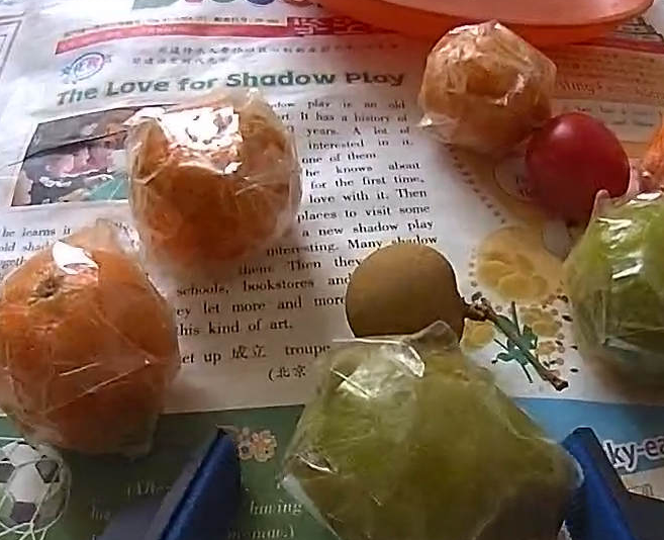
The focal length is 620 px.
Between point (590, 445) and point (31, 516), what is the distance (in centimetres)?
11.4

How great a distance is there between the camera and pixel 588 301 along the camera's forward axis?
0.127 metres

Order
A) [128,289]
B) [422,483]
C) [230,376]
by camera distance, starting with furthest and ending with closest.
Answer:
[230,376] → [128,289] → [422,483]

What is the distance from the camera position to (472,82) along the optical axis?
6.07 inches

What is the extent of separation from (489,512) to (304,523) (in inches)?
1.82

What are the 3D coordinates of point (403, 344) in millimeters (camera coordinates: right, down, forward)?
(11, 12, 99)

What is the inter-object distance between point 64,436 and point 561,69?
7.68 inches

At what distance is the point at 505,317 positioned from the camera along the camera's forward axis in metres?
0.147

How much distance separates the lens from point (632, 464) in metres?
0.125

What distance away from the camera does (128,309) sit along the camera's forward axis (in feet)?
0.360

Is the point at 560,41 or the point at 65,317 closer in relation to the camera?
the point at 65,317

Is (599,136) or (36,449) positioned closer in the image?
(36,449)

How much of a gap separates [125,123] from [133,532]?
0.430 feet

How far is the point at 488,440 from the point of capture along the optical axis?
89 mm

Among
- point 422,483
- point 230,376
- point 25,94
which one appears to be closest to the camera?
point 422,483

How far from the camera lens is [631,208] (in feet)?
0.417

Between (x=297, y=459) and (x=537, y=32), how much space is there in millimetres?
152

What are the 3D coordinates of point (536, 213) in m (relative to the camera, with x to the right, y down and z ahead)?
(0.056, -0.016, 0.166)

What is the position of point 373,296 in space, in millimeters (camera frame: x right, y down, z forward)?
(8, 5, 127)

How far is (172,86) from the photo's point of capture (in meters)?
0.190

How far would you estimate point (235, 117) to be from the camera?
139 millimetres

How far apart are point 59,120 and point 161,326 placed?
10.4 cm

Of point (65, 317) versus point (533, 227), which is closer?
point (65, 317)
